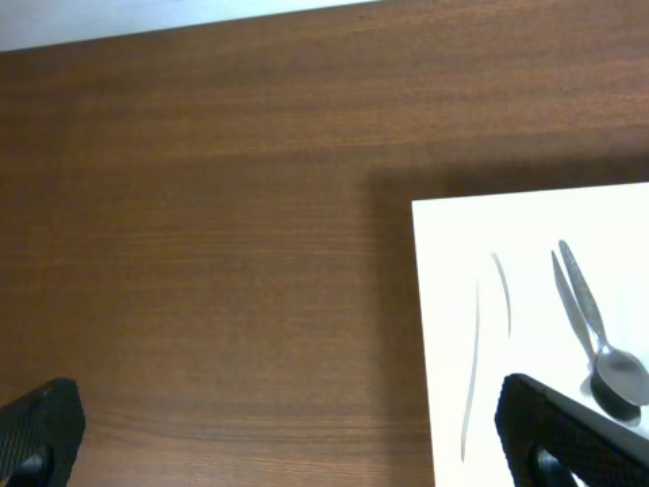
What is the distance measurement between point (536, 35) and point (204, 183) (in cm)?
33.8

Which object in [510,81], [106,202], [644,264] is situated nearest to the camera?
[644,264]

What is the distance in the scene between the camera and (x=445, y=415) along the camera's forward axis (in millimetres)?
328

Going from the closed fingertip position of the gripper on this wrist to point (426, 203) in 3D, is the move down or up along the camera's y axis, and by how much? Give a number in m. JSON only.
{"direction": "up", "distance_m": 0.065}

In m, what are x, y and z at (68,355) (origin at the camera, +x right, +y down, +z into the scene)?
(-0.255, 0.111, 0.417)

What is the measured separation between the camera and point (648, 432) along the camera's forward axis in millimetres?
342

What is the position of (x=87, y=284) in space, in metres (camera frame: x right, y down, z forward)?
(-0.240, 0.042, 0.427)

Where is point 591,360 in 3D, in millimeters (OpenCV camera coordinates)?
(212, 93, 362)

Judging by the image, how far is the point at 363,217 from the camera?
15.92 inches

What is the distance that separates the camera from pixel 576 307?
0.369m

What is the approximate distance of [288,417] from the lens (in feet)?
1.259

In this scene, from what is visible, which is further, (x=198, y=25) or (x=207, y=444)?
(x=198, y=25)

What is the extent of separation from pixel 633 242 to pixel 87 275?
49.1cm

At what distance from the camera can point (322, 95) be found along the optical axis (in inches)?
16.86

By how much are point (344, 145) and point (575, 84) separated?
8.23 inches

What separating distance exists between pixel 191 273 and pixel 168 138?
14.3cm

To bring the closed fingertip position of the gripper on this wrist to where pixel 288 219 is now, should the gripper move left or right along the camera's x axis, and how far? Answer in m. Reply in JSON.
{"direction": "left", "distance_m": 0.027}

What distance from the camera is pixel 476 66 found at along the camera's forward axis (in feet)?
1.359

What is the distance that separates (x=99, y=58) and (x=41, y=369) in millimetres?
337

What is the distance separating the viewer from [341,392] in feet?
1.253

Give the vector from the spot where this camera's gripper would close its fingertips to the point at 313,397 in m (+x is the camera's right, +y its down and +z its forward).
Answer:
(-0.003, 0.100, 0.289)

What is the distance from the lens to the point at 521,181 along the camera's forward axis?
393 millimetres

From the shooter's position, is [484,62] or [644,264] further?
[484,62]

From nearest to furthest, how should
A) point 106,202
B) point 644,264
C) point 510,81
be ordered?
point 644,264 → point 510,81 → point 106,202

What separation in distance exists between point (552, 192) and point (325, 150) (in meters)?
0.194

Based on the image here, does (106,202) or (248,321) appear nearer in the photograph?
(248,321)

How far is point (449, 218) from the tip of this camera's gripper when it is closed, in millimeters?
278
